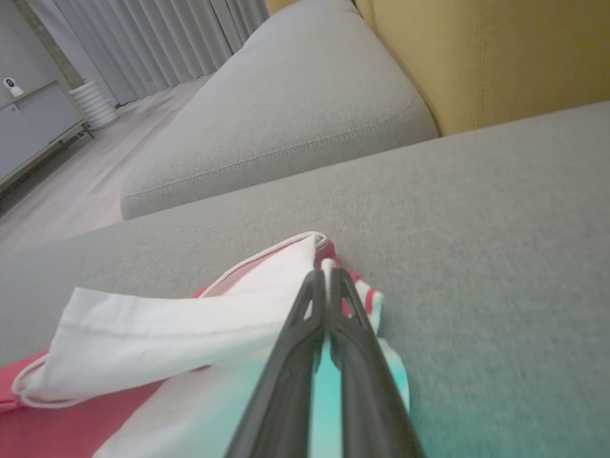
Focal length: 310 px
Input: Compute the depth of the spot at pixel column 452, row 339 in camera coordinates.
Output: 12.9 cm
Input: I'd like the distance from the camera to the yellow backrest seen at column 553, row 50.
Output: 31.6 cm
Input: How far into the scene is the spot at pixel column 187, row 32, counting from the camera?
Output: 321.4 cm
